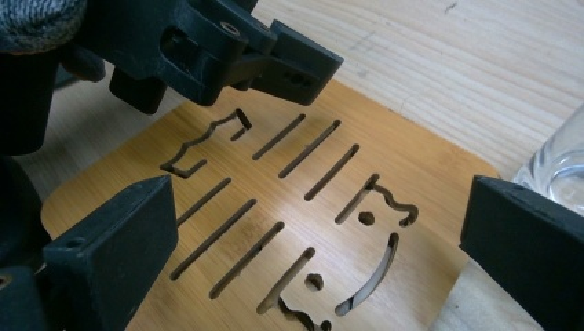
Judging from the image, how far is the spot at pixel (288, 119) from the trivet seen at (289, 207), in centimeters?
Approx. 4.7 cm.
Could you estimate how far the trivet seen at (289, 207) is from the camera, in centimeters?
Approx. 12.1 cm.
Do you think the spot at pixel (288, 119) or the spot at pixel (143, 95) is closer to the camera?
The spot at pixel (143, 95).
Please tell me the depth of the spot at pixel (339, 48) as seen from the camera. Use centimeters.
Approx. 19.1 cm.
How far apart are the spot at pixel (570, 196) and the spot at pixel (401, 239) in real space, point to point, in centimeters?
Approx. 7.4 cm.
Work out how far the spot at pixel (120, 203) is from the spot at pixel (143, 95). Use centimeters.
Approx. 5.9 cm.
